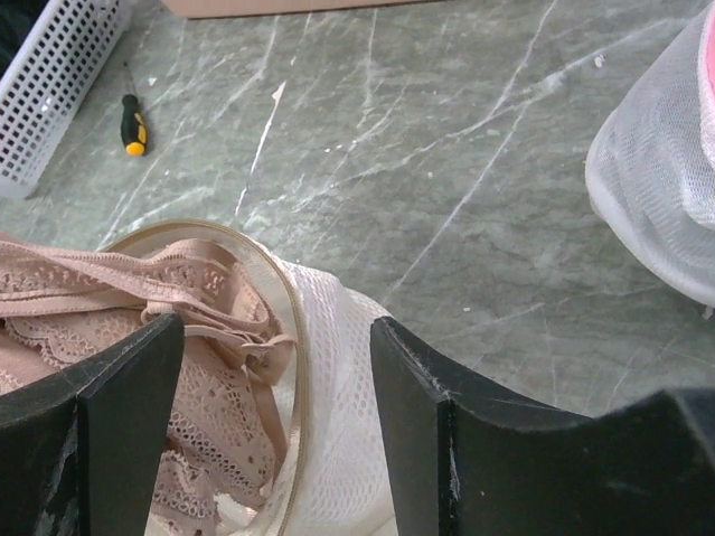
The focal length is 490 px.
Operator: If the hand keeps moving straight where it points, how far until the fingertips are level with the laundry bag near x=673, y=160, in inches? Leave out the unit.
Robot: 3.3
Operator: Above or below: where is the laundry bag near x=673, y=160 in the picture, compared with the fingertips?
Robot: above
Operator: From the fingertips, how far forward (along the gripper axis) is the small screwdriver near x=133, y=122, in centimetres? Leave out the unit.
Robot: 35.9
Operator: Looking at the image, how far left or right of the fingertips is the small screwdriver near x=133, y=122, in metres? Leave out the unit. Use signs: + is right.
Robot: -0.165
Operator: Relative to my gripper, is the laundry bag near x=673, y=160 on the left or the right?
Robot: right
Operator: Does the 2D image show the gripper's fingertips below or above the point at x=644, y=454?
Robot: above
